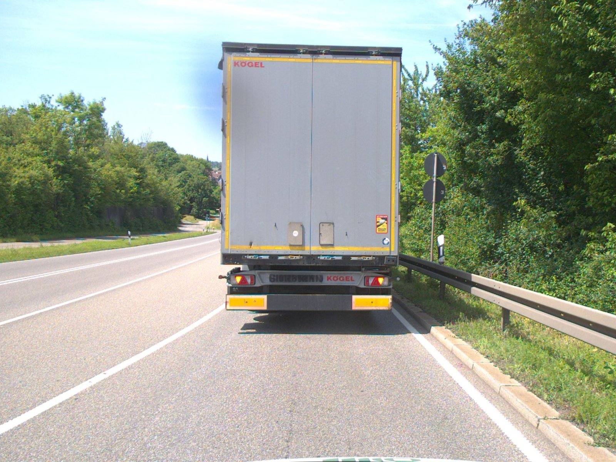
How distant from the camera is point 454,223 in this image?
21.0 m

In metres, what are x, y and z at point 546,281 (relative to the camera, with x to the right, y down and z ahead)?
(5.03, 1.01, 12.89)

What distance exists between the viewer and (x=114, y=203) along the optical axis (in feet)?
241

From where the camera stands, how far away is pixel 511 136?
49.4ft

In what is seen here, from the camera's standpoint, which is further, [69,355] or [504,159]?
[504,159]

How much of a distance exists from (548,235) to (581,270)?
180cm

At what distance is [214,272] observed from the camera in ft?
68.1

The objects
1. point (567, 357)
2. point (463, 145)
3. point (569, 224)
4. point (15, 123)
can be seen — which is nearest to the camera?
point (567, 357)

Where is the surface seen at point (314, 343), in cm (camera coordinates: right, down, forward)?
(9, 144, 832)

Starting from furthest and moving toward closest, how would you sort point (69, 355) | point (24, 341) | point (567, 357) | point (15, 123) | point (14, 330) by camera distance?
point (15, 123) > point (14, 330) > point (24, 341) > point (69, 355) > point (567, 357)

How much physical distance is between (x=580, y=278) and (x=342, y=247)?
514cm

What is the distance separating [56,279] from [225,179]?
10815 millimetres

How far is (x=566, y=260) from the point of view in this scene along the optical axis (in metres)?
12.7

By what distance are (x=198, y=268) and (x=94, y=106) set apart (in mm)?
50291

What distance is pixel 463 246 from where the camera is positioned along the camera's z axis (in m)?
18.5

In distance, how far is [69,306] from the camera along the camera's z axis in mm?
11901

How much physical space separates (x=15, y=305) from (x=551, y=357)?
9.77 m

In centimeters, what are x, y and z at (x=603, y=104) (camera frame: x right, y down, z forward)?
(512, -208, 1051)

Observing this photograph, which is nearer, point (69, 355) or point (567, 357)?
point (567, 357)

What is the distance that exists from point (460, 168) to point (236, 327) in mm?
13870

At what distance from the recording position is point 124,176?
74.8 metres

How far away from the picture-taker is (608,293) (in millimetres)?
9714
